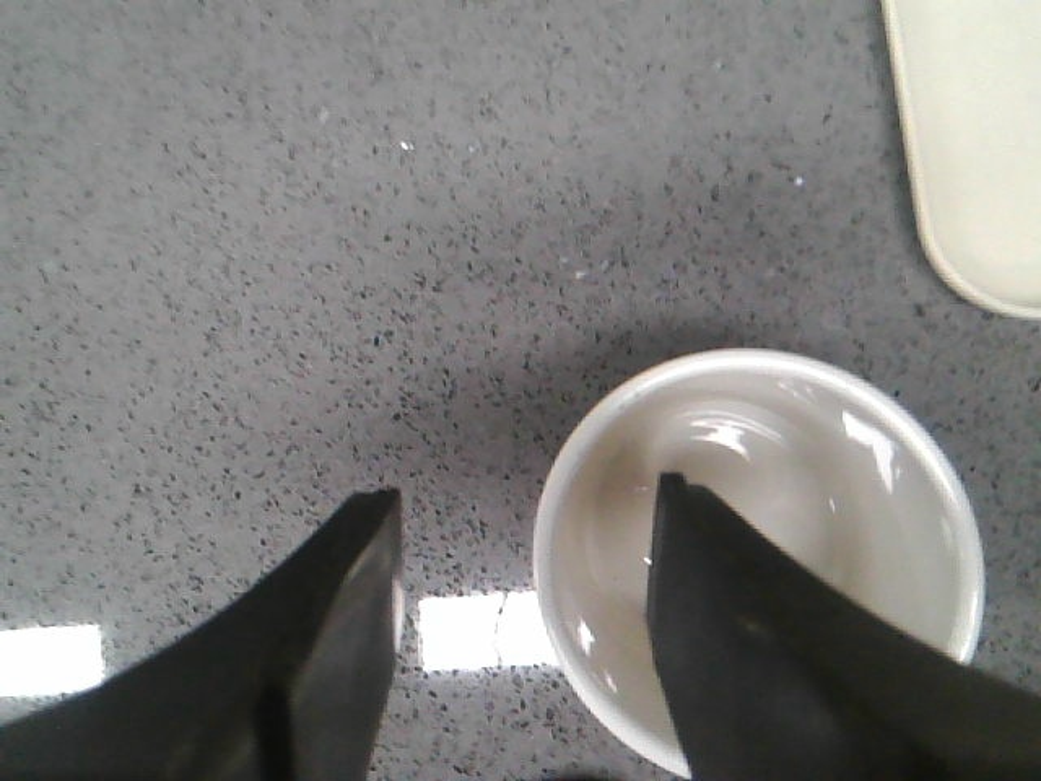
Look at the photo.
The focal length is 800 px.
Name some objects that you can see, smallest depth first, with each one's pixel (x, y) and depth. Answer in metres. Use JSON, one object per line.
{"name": "white bowl", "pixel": [869, 475], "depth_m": 0.196}
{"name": "cream plastic tray", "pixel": [966, 74], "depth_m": 0.268}

